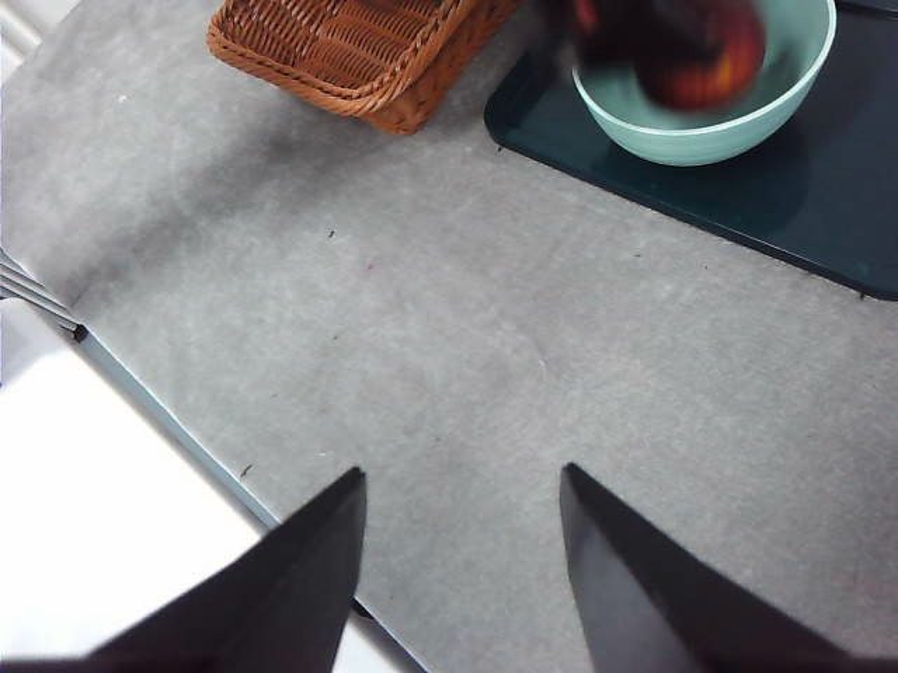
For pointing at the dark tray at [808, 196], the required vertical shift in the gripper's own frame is up.
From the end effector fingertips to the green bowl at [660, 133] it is 9.1 inches.
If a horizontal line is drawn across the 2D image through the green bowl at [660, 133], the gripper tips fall below it.
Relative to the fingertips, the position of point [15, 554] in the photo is lower.
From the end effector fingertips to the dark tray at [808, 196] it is 10.8 inches.
